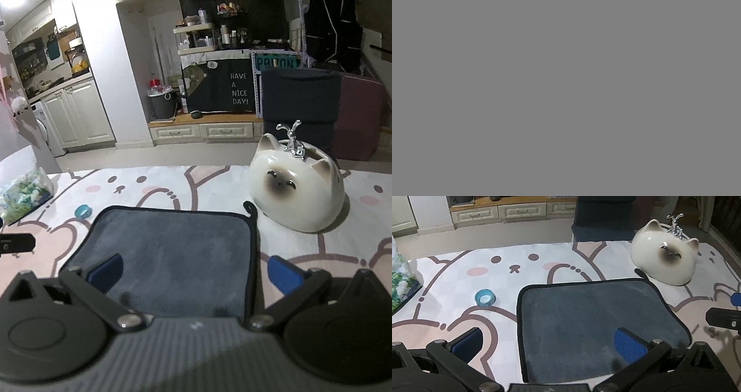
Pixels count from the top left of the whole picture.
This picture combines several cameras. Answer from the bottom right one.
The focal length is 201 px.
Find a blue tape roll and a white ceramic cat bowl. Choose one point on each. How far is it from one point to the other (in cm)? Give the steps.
Blue tape roll: pixel (485, 297), depth ≈ 37.2 cm
White ceramic cat bowl: pixel (667, 259), depth ≈ 38.4 cm
Difference in the image plane ≈ 39.2 cm
Depth difference = 38.4 − 37.2 = 1.2 cm
Straight-line distance = √(difference in the image plane² + depth difference²) = √(39.2² + 1.2²) = 39.2 cm
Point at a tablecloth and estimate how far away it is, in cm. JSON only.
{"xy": [522, 270], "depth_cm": 43.8}
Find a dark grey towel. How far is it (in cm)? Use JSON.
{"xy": [592, 317], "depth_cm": 34.6}
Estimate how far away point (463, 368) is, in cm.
7.1
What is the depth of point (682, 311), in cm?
36.6
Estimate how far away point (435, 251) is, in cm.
169.2
